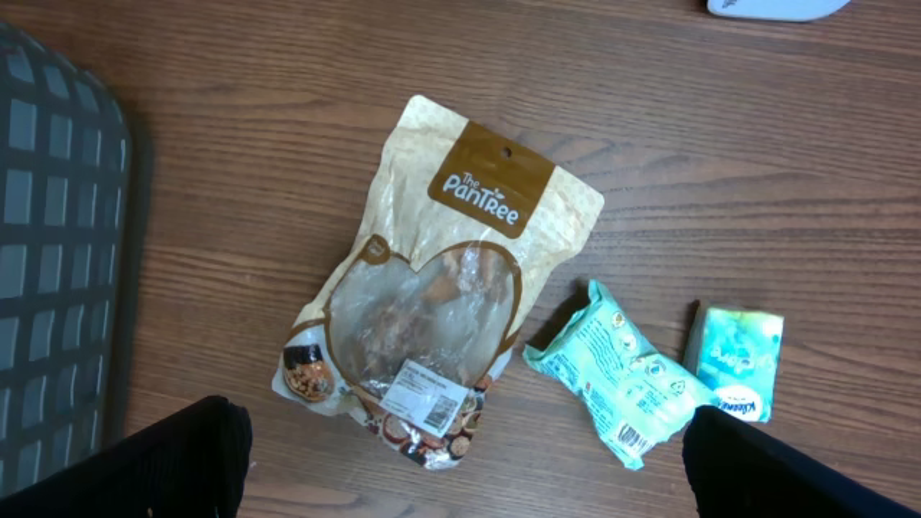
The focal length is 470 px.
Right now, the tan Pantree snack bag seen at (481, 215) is 220 millimeters from the gripper tips.
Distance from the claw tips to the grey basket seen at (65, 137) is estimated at 281 millimeters.
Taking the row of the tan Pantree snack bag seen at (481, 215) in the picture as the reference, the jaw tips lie below it.
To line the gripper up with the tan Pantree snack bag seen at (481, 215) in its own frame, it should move 13 millimeters to the right and 36 millimeters down.
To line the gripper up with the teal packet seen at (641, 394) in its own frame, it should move 120 millimeters to the right and 145 millimeters down.
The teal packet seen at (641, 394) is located 253 millimeters from the end effector's fingertips.
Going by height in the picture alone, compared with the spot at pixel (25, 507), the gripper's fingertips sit higher.
